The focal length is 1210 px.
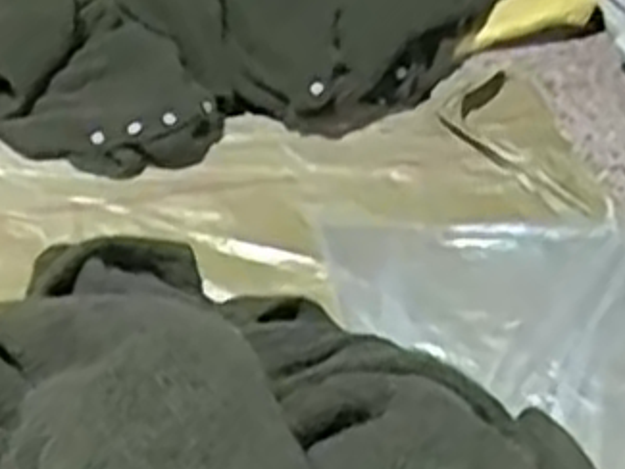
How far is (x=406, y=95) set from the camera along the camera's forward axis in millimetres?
1466

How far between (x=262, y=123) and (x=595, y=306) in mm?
439

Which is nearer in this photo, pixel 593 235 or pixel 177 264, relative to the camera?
pixel 177 264

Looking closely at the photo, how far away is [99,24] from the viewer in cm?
145.1

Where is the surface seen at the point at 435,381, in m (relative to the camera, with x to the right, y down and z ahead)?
(0.089, 0.107, 0.892)

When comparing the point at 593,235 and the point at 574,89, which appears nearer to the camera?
the point at 593,235

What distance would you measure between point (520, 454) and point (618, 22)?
0.901 meters

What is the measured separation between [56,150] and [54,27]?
166 millimetres

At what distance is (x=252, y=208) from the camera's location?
130.9cm

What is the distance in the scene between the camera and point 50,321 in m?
0.931

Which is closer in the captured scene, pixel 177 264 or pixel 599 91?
pixel 177 264

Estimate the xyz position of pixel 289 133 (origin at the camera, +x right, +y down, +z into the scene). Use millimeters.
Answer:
(-27, -118, 1419)

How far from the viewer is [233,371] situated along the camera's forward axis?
0.847m

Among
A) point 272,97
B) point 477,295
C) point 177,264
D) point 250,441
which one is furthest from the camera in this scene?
point 272,97

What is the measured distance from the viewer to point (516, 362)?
3.844ft

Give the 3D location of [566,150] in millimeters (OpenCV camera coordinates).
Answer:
(291, -96, 1420)

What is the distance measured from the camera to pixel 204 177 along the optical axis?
4.367 ft

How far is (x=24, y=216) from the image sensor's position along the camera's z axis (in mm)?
1310

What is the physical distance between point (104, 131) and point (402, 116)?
35.6 cm

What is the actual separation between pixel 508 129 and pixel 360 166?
17.7 centimetres

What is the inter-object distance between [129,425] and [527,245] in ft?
1.998

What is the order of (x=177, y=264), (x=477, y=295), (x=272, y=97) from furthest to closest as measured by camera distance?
(x=272, y=97)
(x=477, y=295)
(x=177, y=264)

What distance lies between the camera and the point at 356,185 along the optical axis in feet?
4.587
